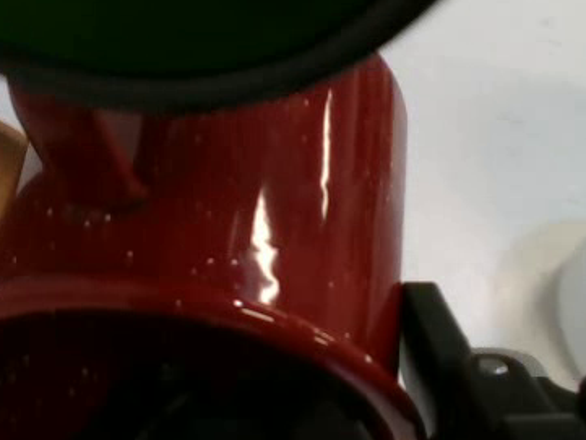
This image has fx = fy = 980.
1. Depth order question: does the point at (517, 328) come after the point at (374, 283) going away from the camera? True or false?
True.
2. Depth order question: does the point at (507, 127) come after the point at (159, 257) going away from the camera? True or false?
True.
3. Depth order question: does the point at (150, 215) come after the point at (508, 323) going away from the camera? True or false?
False.
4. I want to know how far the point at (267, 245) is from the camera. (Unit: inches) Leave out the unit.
5.6
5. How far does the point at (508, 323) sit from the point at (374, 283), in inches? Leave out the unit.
8.2
